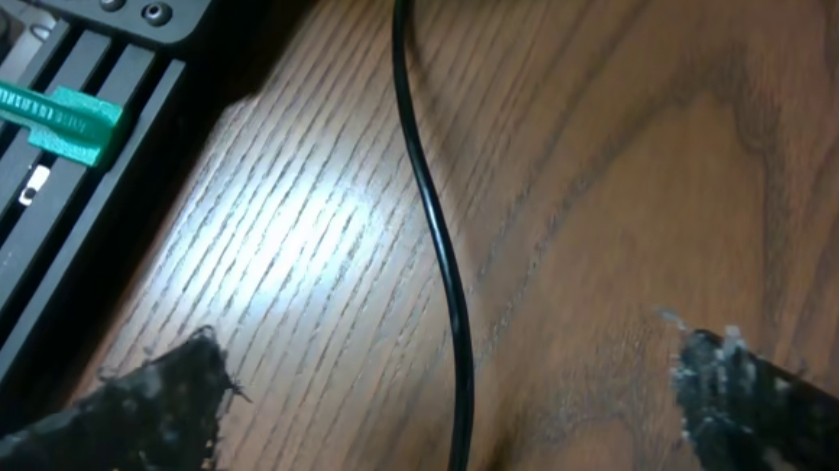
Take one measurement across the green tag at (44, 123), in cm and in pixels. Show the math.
Physical span ≈ 2.0 cm
Opposite edges: (36, 146), (57, 88)
Span in pixels = sqrt((57 - 36)^2 + (146 - 88)^2) = 62 px
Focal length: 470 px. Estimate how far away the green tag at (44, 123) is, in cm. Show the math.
Depth = focal length * physical span / span in pixels = 470 * 2.0 / 62 = 15.2 cm
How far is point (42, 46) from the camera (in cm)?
16.9
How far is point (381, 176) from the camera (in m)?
0.17
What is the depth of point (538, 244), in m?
0.15
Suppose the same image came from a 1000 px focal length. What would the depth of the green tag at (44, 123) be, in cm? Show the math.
Depth = focal length * physical span / span in pixels = 1000 * 2.0 / 62 = 32.3 cm
